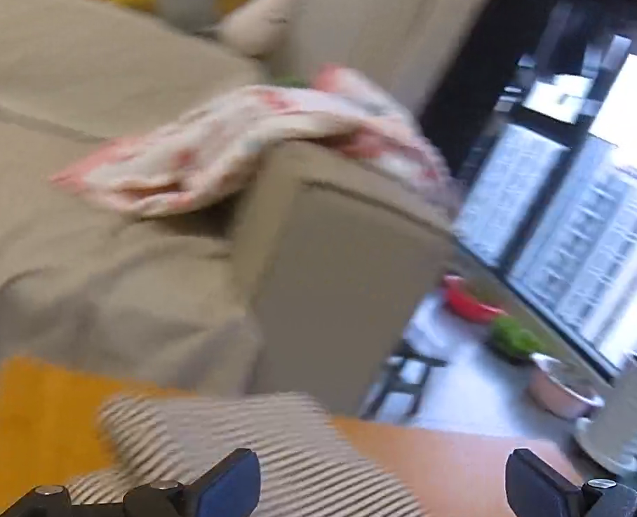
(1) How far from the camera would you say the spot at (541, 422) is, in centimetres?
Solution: Looks like 181.8 cm.
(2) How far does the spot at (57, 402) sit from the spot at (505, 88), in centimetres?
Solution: That's roughly 116.7 cm.
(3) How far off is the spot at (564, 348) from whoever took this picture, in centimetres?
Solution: 234.0 cm from the camera.
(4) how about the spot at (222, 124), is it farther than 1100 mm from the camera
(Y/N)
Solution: N
